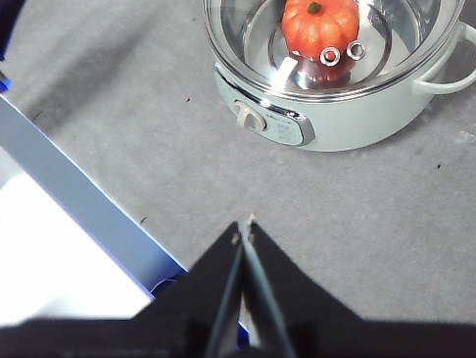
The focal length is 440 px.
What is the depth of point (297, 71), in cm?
47.8
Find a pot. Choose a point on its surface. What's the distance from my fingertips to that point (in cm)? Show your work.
Where the fingertips would meet: at (243, 233), depth ≈ 13.4 cm
Pot: at (344, 124), depth ≈ 40.7 cm
Ahead = object depth - fingertip depth = 40.7 - 13.4 = 27.3 cm
Right of the fingertips ≈ 9.3 cm
Down from the fingertips ≈ -4.8 cm
Straight-line distance = sqrt(ahead^2 + right^2 + down^2) = sqrt(27.3^2 + 9.3^2 + (-4.8)^2) = 29.2 cm
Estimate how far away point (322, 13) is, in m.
0.44
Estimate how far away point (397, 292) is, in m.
0.43
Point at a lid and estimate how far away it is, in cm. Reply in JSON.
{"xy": [334, 2], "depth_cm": 43.5}
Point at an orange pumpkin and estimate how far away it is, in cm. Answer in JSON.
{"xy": [319, 23], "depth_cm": 43.5}
